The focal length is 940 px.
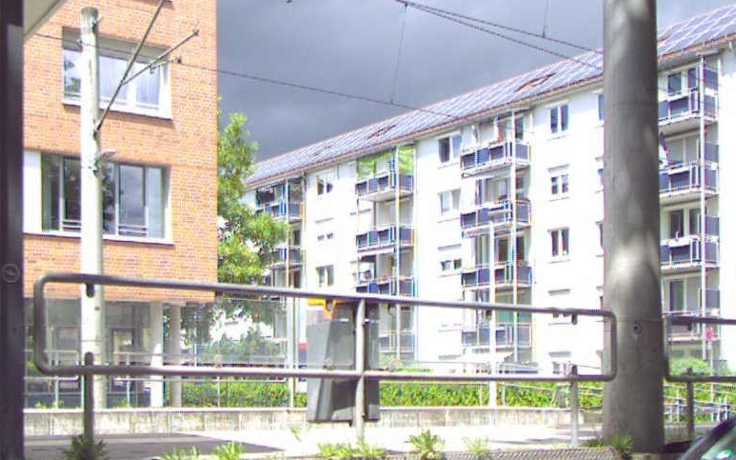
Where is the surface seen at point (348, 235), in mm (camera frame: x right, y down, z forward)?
(-1230, 320, 55946)

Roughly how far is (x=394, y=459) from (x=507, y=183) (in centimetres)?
4096

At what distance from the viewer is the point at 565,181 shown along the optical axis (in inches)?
1774

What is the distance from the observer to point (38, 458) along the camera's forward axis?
4447 mm

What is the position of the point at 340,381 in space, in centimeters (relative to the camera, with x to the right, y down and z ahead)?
(-16, 82, 532)

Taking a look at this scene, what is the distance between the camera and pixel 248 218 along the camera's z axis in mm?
37924

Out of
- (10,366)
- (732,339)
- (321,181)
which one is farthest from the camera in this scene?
(321,181)

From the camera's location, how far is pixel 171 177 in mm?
22651

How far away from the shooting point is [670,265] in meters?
40.8

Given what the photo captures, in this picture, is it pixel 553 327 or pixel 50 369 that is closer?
pixel 50 369

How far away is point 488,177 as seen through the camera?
48517 millimetres

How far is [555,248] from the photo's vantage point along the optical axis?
149 feet

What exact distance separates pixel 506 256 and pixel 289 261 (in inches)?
736

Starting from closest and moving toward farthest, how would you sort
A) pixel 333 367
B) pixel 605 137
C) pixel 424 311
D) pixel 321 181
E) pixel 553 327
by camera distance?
pixel 333 367
pixel 605 137
pixel 553 327
pixel 424 311
pixel 321 181

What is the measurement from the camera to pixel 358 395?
5.44m

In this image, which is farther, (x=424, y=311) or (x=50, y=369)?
(x=424, y=311)

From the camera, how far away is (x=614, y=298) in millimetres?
6827

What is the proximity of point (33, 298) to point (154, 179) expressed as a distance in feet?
62.5

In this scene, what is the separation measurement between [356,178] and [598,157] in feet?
151

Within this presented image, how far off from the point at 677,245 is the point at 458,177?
483 inches

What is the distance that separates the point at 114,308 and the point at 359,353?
60.0 feet

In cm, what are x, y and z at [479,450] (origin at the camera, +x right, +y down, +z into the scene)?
(67, 129, 573)

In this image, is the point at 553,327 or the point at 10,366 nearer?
the point at 10,366
